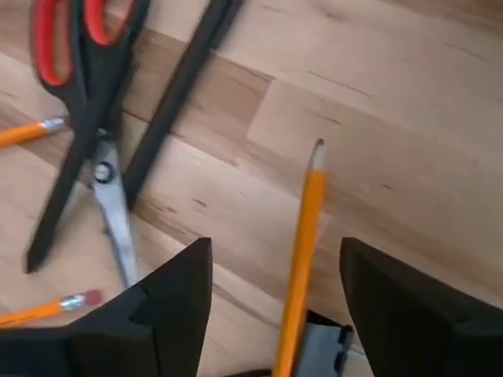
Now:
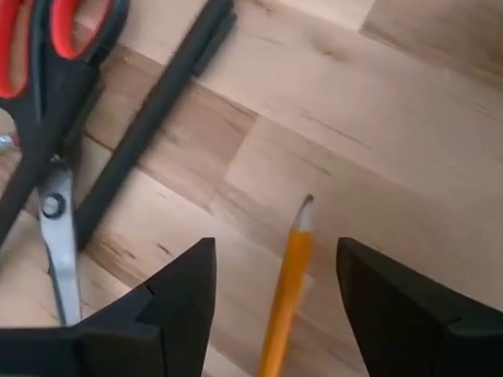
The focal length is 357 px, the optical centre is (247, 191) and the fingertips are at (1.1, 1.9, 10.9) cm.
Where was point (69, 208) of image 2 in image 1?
[117, 173]
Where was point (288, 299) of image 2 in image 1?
[306, 246]
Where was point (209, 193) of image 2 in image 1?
[234, 151]
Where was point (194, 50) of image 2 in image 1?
[211, 26]
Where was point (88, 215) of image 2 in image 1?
[132, 179]
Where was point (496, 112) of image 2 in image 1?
[487, 52]
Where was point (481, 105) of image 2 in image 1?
[472, 48]
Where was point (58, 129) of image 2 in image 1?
[101, 106]
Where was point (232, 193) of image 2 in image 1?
[254, 149]
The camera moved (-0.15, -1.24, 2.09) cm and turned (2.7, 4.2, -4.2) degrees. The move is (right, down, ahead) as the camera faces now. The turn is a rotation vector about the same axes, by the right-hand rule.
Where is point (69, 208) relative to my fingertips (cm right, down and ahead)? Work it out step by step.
In image 1: (117, 173)
Lens distortion: small
With the camera's turn undone = (117, 173) rotated by (-2.7, -4.2, 4.2) degrees = (88, 179)
Disparity in y = 179 - 208 = -29 px
Pixels from centre = 179 - 191 = -12 px
Depth = (focal length * move down - pixels from centre * move ahead) / disparity = (357 * (-1.24) - (-12) * 2.09) / (-29) = (-442.68 - (-25.08)) / (-29) = -417.6 / (-29) = 14.4 cm
Right of the camera = (x - centre x) * depth / focal length = (69 - 247) * 14.4 / 357 = -7.2 cm
Down from the camera = (y - centre y) * depth / focal length = (208 - 191) * 14.4 / 357 = 0.7 cm
From the fingertips = (right, down, depth) - fingertips = (-7.2, 0.7, 14.4) - (1.1, 1.9, 10.9) = (-8.3, -1.2, 3.5) cm
Between the fingers? no
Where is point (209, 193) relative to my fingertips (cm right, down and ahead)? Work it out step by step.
In image 1: (234, 151)
Lens distortion: small
With the camera's turn undone = (234, 151) rotated by (-2.7, -4.2, 4.2) degrees = (210, 166)
Disparity in y = 166 - 193 = -27 px
Pixels from centre = 166 - 191 = -25 px
Depth = (focal length * move down - pixels from centre * move ahead) / disparity = (357 * (-1.24) - (-25) * 2.09) / (-27) = (-442.68 - (-52.25)) / (-27) = -390.43 / (-27) = 14.5 cm
Right of the camera = (x - centre x) * depth / focal length = (209 - 247) * 14.5 / 357 = -1.5 cm
Down from the camera = (y - centre y) * depth / focal length = (193 - 191) * 14.5 / 357 = 0.1 cm
From the fingertips = (right, down, depth) - fingertips = (-1.5, 0.1, 14.5) - (1.1, 1.9, 10.9) = (-2.6, -1.8, 3.6) cm
Between the fingers? no
